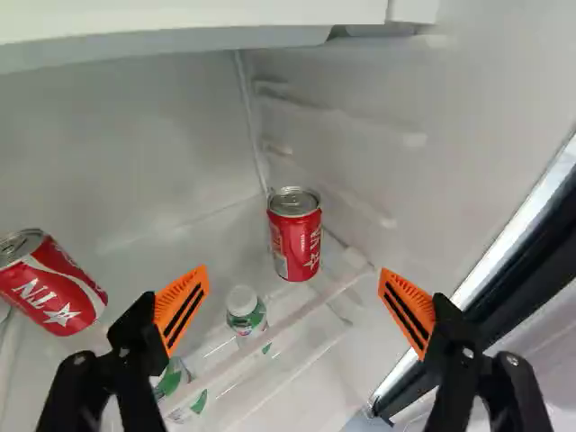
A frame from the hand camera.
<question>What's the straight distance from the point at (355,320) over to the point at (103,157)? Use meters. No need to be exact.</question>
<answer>0.45 meters</answer>
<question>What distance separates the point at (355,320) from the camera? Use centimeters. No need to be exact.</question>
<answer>37 centimeters</answer>
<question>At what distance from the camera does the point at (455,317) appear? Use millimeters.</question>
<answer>115 millimeters</answer>
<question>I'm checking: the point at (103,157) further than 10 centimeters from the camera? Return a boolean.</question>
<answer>true</answer>
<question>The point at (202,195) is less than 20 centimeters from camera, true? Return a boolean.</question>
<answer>false</answer>
